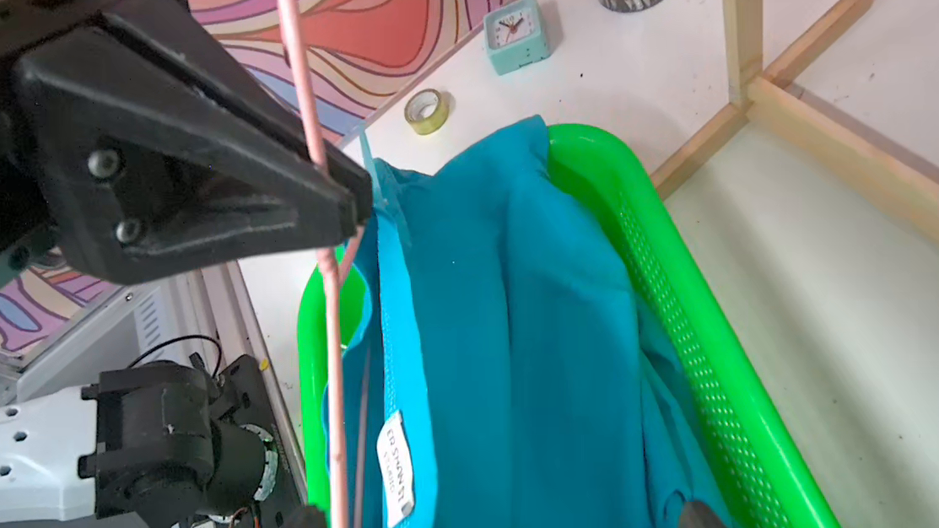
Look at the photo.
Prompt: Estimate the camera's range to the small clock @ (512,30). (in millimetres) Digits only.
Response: 583

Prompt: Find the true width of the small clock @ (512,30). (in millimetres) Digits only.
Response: 61

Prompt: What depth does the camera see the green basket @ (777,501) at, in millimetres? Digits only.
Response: 277

